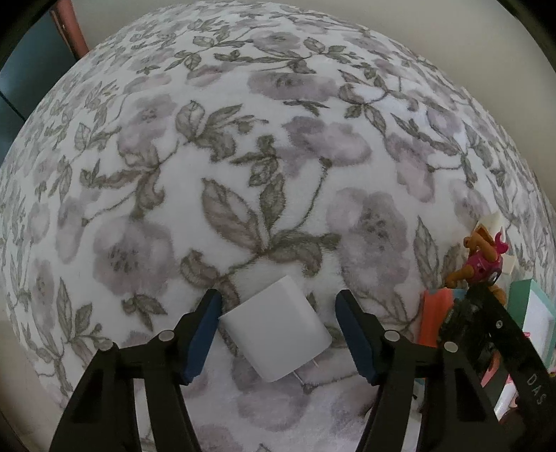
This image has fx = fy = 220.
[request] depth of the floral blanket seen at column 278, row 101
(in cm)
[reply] 16.0 cm
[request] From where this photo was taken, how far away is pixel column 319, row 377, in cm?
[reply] 10.7 cm
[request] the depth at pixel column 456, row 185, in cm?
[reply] 15.2 cm
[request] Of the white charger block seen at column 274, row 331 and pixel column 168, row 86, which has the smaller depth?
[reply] the white charger block seen at column 274, row 331
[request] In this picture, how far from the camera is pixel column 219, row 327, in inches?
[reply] 4.5 in
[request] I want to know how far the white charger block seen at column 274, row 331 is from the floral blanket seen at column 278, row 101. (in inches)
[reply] 6.6 in
